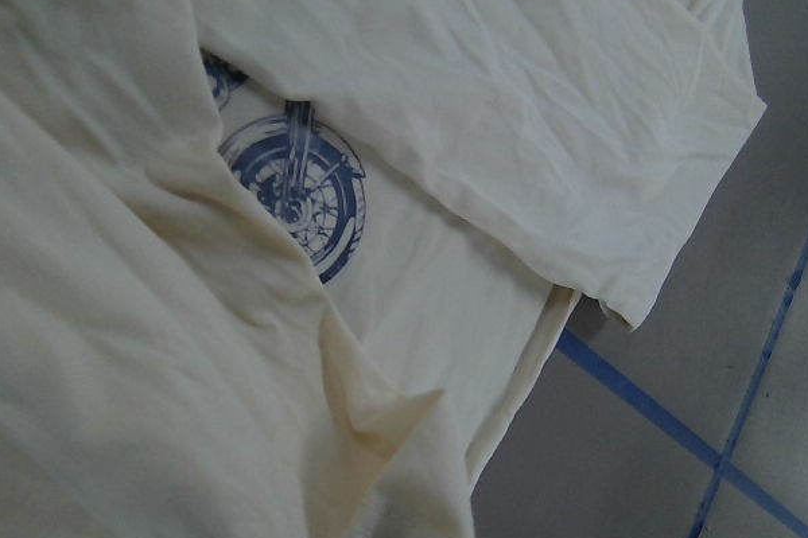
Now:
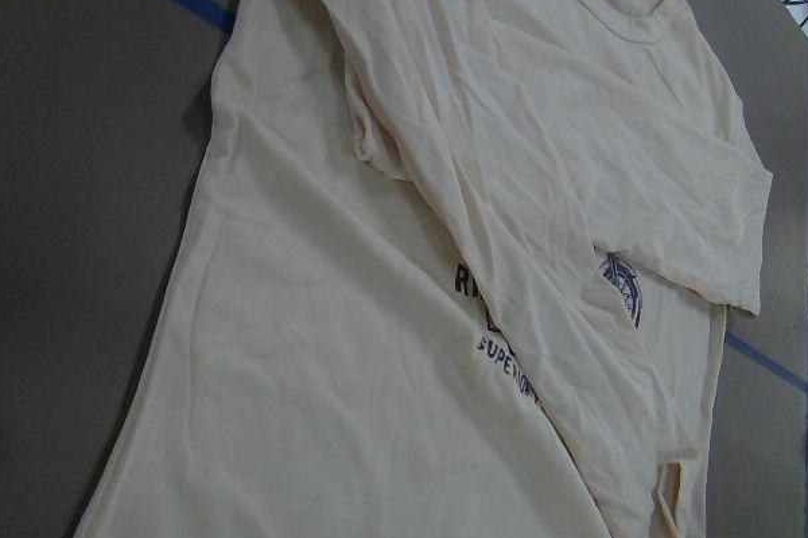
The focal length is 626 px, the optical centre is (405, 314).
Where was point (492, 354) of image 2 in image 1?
out of view
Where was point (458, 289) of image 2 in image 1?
out of view
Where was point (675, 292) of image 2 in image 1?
[463, 237]
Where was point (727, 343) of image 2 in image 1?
[577, 361]
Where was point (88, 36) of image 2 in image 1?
out of view
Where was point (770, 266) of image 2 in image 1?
[714, 259]
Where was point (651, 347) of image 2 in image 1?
[358, 324]
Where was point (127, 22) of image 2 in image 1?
out of view
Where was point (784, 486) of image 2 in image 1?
out of view
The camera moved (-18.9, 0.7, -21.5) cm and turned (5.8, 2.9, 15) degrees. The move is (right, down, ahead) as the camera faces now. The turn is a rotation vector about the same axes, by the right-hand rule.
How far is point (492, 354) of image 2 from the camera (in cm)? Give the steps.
Match in image 1: out of view, so can't triangulate
Estimated depth ≈ 31.2 cm
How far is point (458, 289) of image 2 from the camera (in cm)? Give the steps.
Match in image 1: out of view, so can't triangulate
Estimated depth ≈ 31.9 cm
